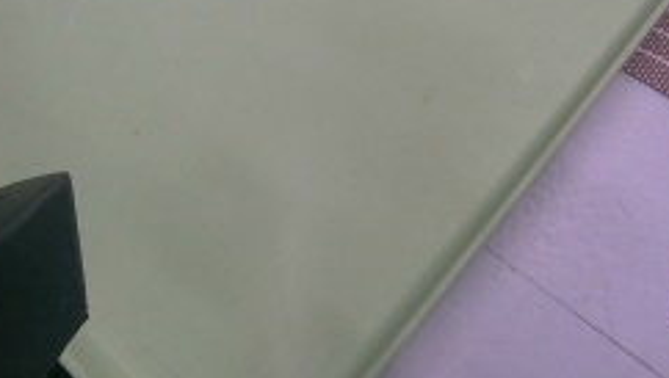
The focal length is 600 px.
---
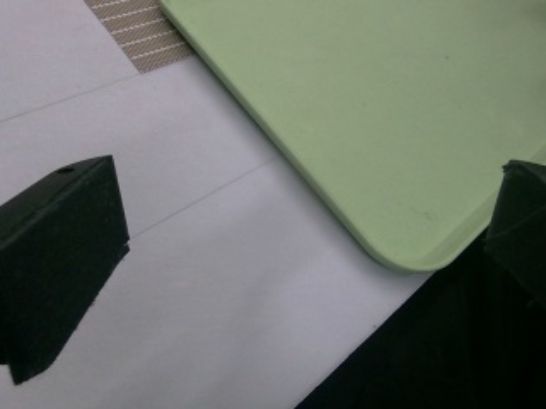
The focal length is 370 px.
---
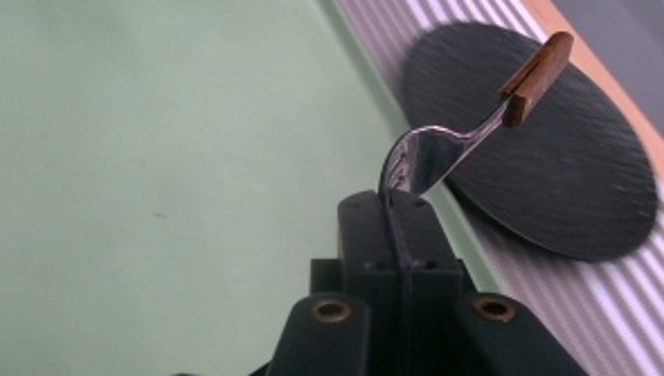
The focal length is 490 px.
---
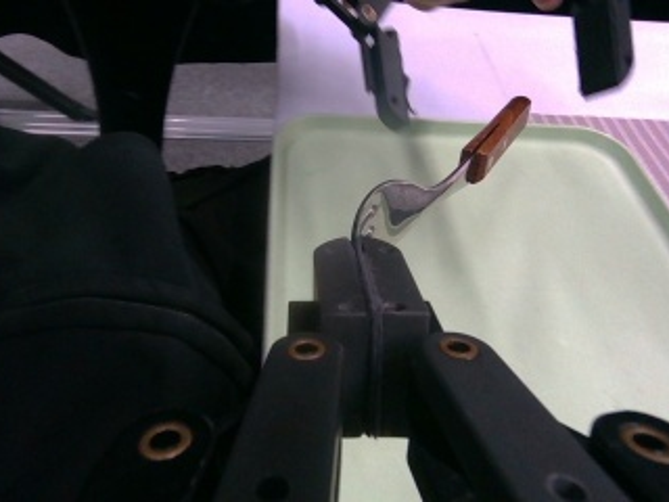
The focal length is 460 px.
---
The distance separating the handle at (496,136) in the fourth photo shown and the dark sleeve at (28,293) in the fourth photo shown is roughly 8.4 inches.
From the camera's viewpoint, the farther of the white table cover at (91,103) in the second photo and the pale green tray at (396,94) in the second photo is the pale green tray.
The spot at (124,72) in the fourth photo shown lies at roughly 15.8 inches from the camera.
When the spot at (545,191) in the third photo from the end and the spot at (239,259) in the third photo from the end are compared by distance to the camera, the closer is the spot at (545,191) in the third photo from the end.
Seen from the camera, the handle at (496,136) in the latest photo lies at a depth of 7.8 inches.
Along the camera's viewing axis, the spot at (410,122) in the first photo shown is 8.1 inches out.
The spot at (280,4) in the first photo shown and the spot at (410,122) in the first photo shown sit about 2.9 inches from each other.
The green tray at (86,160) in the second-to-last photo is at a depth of 9.2 inches.
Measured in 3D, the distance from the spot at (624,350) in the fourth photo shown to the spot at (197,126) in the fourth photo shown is 55.8 inches.
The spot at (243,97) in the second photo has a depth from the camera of 8.9 inches.
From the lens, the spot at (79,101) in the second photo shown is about 8.2 inches away.
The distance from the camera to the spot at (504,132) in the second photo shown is 10.5 inches.
